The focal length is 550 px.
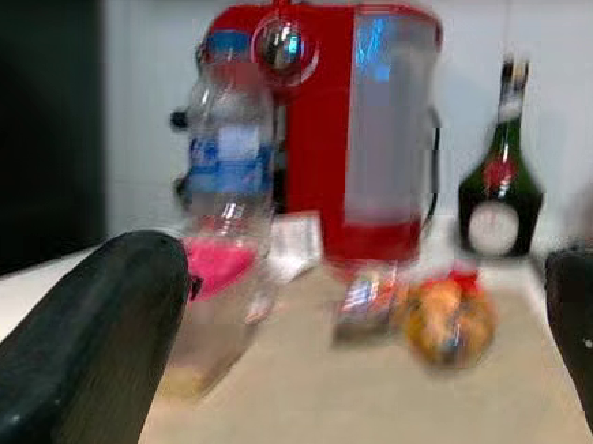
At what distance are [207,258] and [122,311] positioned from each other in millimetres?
242

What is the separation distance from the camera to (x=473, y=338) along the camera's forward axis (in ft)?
1.12

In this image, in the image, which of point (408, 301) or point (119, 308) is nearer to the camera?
point (119, 308)

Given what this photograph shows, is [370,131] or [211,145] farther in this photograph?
[370,131]

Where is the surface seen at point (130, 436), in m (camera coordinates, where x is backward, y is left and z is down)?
(-0.080, 0.023, 0.030)

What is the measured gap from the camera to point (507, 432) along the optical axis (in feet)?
0.90

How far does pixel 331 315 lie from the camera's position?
1.365 feet

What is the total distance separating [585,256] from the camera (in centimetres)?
8.8

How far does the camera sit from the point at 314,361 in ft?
1.12

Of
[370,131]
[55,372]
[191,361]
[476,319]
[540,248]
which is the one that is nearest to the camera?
[55,372]

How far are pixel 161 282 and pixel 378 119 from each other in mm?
470

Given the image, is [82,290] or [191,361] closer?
[82,290]

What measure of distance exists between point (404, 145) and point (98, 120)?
0.51 m

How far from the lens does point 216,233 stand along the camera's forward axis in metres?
0.36

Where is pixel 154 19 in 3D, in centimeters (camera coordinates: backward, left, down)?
(-84.5, 21.7, -31.2)

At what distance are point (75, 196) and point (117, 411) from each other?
0.81 metres

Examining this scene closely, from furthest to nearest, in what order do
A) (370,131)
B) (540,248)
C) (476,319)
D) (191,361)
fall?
1. (540,248)
2. (370,131)
3. (476,319)
4. (191,361)

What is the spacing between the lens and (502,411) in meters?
0.29

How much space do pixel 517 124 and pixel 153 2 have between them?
57.3cm

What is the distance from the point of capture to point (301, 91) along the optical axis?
53.1 centimetres

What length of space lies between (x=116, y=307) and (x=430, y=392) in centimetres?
27.3

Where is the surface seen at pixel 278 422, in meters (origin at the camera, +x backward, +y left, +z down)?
(-0.274, 0.008, 0.099)

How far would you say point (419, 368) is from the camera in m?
0.34
